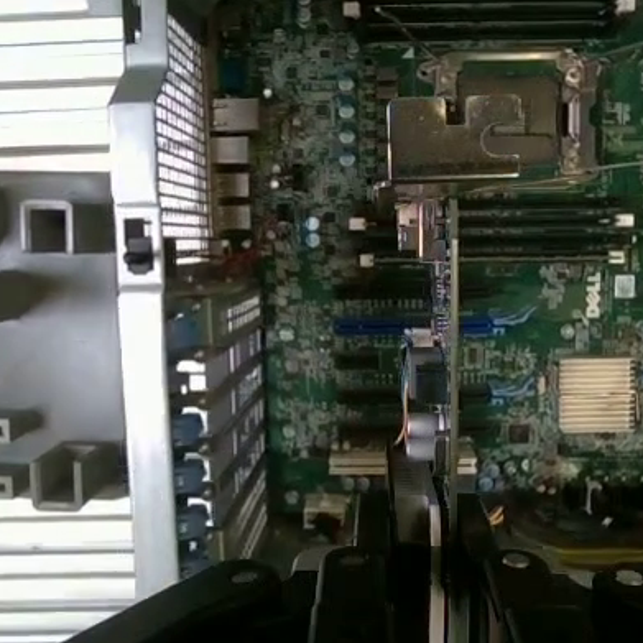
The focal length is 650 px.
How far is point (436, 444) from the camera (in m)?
0.146
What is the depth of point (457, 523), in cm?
13.2
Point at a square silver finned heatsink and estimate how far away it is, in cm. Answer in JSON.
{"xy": [599, 395], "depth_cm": 37.4}
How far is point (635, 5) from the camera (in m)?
0.354
